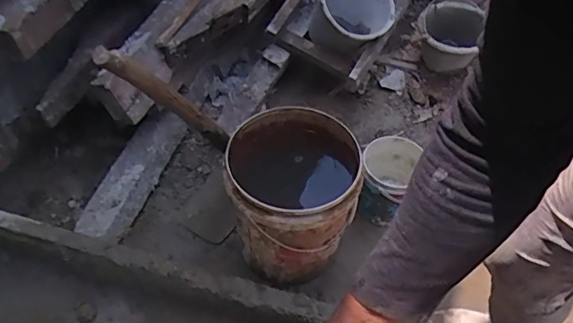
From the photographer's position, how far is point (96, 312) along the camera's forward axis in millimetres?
1250

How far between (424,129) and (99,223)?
102.7 centimetres

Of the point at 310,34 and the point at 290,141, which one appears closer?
the point at 290,141

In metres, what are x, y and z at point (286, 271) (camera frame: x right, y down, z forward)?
(0.001, 0.266, 1.222)

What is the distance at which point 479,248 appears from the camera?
47.0 centimetres

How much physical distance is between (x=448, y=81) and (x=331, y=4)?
50.4cm

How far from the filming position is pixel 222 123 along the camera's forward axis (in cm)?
150.9

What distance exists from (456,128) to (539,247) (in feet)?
1.23

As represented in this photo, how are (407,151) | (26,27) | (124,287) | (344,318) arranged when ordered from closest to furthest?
(344,318), (26,27), (124,287), (407,151)

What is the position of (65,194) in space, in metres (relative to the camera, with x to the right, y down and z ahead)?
(-0.634, 0.095, 1.446)

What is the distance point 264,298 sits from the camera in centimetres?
113.5

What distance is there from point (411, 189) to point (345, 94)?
127.7cm

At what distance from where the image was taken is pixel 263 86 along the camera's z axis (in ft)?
5.36

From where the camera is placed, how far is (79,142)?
5.119ft

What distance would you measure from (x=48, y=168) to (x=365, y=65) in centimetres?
101.7

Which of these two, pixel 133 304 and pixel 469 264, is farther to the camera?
pixel 133 304

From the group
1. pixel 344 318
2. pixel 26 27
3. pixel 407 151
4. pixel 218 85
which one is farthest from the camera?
pixel 218 85

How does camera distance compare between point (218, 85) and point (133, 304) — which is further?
point (218, 85)

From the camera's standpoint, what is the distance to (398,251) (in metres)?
0.50

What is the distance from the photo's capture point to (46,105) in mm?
1300

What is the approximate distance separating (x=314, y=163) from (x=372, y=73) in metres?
0.62

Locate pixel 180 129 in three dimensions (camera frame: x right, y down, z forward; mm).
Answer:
(-325, -97, 1551)

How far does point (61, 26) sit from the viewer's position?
1.21 meters
